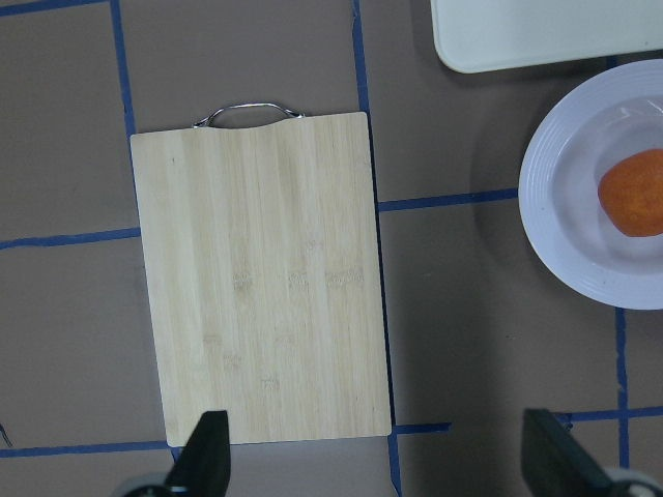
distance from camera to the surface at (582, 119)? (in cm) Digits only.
44.1

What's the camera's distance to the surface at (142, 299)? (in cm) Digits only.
51.0

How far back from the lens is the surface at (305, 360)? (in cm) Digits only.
49.4

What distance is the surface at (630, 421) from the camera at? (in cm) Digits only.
49.8

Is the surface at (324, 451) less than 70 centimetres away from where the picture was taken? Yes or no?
yes

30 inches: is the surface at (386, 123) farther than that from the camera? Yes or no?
no

